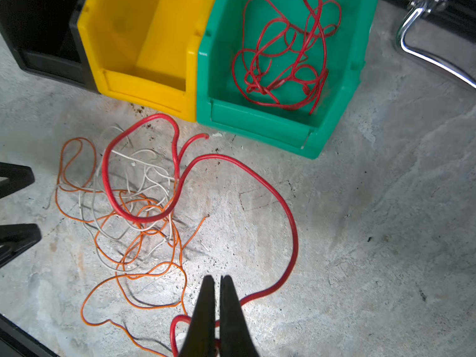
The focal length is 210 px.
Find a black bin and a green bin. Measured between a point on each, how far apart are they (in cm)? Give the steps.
Black bin: at (33, 8), depth ≈ 25.1 cm
Green bin: at (296, 131), depth ≈ 18.6 cm
Difference across the image ≈ 32.4 cm
Depth difference = 25.1 - 18.6 = 6.5 cm
Distance = √(difference across the image² + depth difference²) = √(32.4² + 6.5²) = 33.0 cm
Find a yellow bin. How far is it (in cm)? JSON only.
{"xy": [142, 20], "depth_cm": 25.7}
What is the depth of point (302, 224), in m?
0.214
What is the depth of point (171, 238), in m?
0.234
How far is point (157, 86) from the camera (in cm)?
21.1
